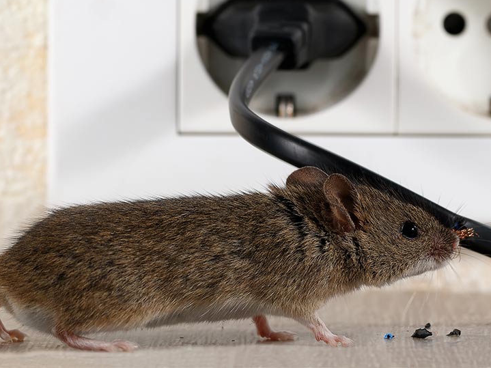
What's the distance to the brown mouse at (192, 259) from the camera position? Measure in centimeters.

23.5 cm

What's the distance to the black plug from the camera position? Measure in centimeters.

29.1 cm

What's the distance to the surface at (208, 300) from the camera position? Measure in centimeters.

23.7 cm

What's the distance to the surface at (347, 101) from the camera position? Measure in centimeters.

29.7 cm

